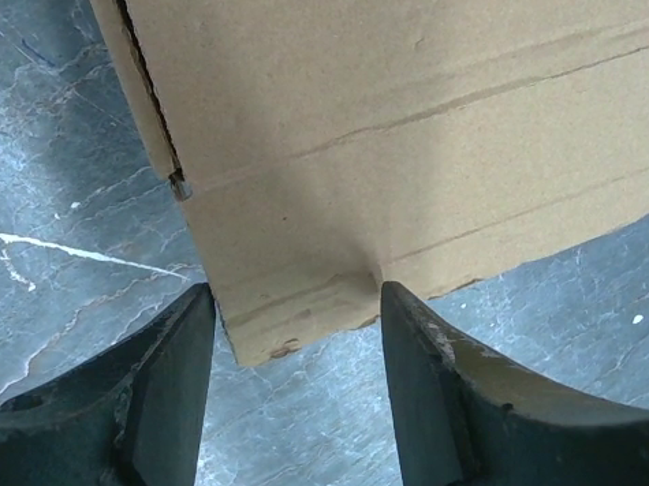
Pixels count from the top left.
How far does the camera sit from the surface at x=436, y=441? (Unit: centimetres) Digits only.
8.8
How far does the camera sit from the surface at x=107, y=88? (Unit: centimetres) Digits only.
16.3
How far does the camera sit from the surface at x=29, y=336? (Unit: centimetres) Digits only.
19.1
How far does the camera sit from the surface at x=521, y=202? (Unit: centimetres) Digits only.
15.7
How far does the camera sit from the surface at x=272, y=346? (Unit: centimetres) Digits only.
14.9
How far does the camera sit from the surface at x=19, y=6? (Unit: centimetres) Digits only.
14.5
